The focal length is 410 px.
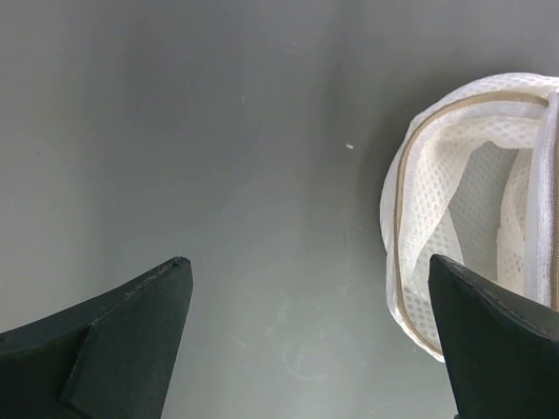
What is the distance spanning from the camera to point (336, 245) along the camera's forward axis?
0.262 meters

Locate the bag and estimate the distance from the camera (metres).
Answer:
(490, 202), 0.271 metres

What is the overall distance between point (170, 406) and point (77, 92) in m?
0.204

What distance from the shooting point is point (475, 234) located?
276mm

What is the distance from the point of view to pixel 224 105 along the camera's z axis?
0.227 meters

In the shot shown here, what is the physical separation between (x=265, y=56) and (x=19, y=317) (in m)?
0.203

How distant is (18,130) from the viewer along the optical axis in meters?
0.214

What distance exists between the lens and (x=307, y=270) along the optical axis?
0.264 metres

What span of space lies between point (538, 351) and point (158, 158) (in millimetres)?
201

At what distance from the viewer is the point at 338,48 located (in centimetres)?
22.7

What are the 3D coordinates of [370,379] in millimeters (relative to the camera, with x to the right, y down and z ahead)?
(67, 127, 300)

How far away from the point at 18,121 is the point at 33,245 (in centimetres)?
6.7

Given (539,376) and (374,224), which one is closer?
(539,376)

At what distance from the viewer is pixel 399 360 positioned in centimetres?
29.9

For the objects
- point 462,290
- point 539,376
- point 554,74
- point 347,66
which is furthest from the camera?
point 554,74

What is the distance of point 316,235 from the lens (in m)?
0.258

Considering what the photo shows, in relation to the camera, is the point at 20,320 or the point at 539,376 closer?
the point at 539,376

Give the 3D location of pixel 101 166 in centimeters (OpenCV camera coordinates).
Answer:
(-9.5, -2.3, 22.5)
